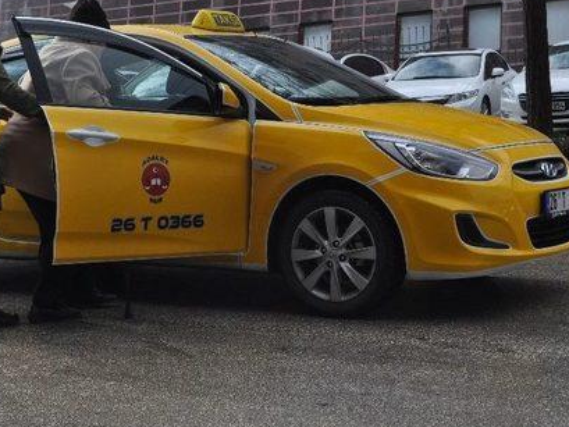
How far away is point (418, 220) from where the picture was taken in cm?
582

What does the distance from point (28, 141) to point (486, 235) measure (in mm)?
2393

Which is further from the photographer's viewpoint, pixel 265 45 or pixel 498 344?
pixel 265 45

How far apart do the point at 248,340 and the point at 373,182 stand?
100 cm

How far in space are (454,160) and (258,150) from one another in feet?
3.32

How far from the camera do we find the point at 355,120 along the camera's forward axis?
6.10 meters

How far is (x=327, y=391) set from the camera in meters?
4.83

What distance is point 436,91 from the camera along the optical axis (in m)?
17.2

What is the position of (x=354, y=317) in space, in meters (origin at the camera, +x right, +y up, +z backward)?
(0.36, -0.54, -6.08)

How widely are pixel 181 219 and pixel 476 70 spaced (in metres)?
12.9

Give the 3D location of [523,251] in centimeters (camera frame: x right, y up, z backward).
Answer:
(119, -19, -594)

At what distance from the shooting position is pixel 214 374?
5138 mm

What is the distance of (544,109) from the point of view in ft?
34.8

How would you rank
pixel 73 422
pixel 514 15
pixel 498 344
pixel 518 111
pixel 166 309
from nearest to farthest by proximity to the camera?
pixel 73 422 < pixel 498 344 < pixel 166 309 < pixel 518 111 < pixel 514 15

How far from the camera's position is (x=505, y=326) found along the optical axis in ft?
19.5

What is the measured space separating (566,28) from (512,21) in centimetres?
126

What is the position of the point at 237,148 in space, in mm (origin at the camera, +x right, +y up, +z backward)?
(-247, 342, -6149)

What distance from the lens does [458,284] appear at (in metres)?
7.03

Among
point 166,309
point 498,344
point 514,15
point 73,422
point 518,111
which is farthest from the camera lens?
point 514,15

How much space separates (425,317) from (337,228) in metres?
0.66

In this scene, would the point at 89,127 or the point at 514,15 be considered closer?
the point at 89,127

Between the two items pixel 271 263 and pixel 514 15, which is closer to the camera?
pixel 271 263

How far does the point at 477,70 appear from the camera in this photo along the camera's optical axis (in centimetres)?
1839
